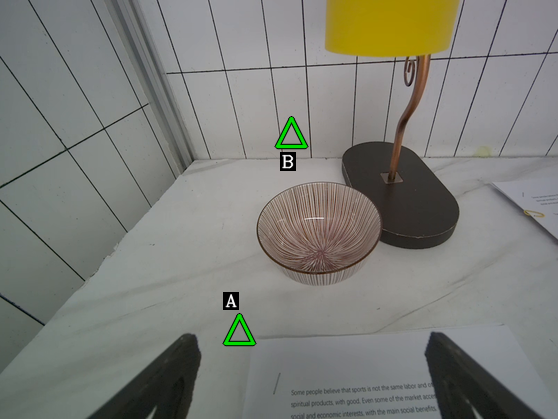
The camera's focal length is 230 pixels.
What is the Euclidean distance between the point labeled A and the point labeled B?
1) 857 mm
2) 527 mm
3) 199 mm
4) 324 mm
4
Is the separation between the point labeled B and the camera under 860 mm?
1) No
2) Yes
2
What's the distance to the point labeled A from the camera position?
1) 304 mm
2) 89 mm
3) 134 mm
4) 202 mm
4
